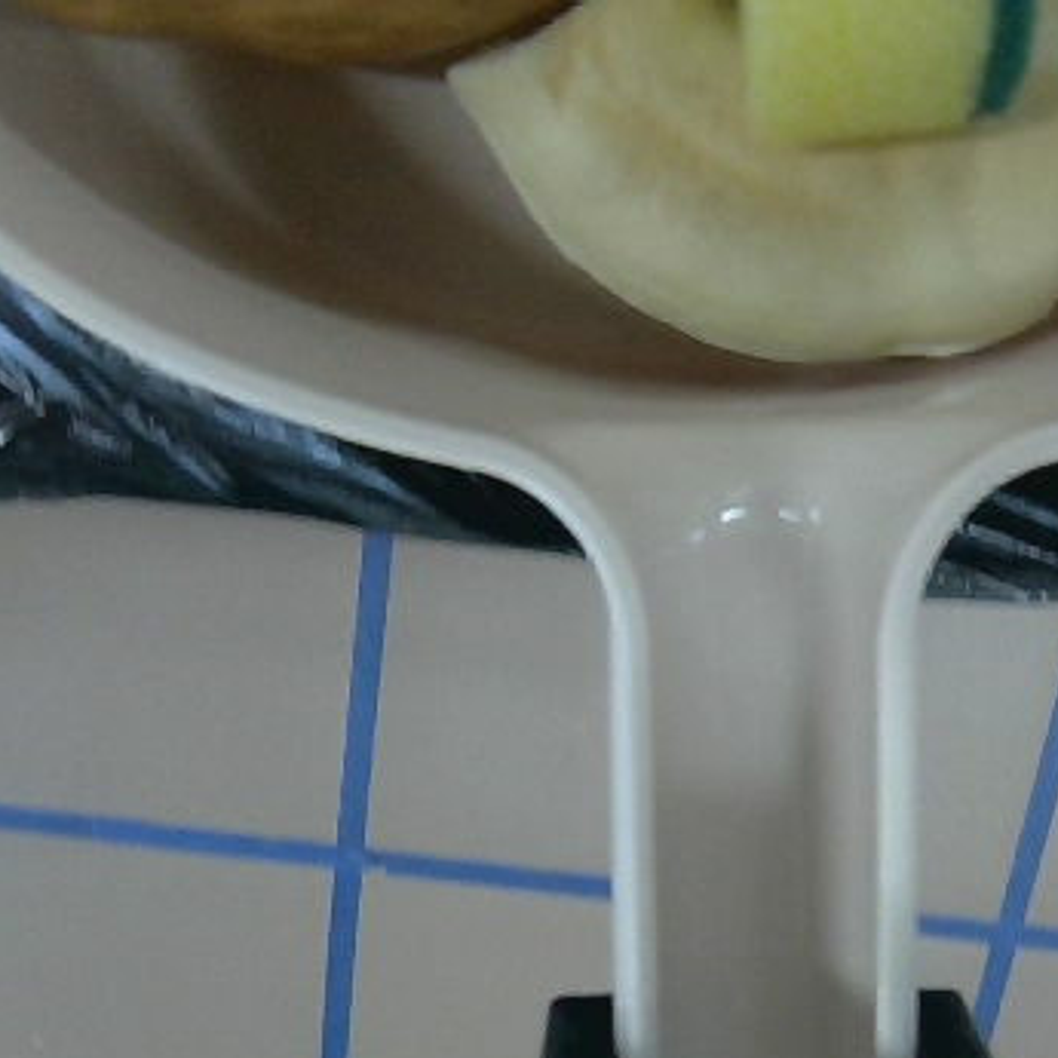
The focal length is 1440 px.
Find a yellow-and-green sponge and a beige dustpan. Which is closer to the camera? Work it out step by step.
Yellow-and-green sponge: at (878, 56), depth ~ 17.8 cm
Beige dustpan: at (762, 768), depth ~ 15.8 cm
Compare the depths: 15.8 < 17.8
Closer to the camera: beige dustpan
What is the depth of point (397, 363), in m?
0.187
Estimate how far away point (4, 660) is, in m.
0.459
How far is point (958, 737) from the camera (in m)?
0.466
